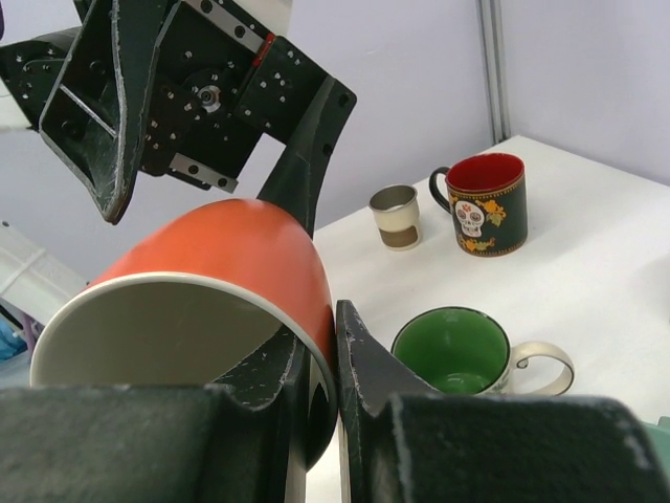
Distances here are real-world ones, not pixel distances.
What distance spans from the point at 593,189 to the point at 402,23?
429 mm

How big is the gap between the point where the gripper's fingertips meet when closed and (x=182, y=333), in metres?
0.054

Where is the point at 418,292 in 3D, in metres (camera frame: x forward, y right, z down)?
(0.578, 0.117, 0.053)

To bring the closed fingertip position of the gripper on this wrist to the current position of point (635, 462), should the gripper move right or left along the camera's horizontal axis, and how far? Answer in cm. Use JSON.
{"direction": "right", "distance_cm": 2.7}

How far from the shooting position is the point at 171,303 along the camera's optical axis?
0.494ft

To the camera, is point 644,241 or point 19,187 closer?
point 644,241

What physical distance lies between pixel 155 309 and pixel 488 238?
1.666 ft

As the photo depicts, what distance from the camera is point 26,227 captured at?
2.264ft

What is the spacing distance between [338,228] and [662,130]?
514 mm

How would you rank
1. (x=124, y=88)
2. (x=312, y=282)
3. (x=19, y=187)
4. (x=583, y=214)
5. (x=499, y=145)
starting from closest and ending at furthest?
(x=312, y=282) < (x=124, y=88) < (x=583, y=214) < (x=19, y=187) < (x=499, y=145)

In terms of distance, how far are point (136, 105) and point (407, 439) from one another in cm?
16.9

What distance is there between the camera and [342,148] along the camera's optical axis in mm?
802

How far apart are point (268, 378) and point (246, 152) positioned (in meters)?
0.200

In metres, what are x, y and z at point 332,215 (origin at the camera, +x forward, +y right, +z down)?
(0.864, -0.005, -0.083)

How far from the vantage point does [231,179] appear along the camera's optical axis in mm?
255

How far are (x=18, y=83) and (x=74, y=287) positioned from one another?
25.3 centimetres

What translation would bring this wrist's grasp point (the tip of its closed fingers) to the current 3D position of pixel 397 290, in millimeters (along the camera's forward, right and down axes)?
(446, 94, 32)

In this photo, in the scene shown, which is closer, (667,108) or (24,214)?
(667,108)

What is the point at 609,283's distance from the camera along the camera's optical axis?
48.8 cm

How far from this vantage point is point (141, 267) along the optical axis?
3.80 inches

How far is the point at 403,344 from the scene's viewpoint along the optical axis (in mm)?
387

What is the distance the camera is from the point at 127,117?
0.155m

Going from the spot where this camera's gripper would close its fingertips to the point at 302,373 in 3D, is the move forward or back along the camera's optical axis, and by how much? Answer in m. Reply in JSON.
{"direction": "back", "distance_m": 0.065}

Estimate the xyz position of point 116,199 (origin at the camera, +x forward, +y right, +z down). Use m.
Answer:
(0.145, -0.078, -0.020)

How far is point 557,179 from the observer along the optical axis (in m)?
0.684

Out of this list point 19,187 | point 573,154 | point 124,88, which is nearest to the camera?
point 124,88
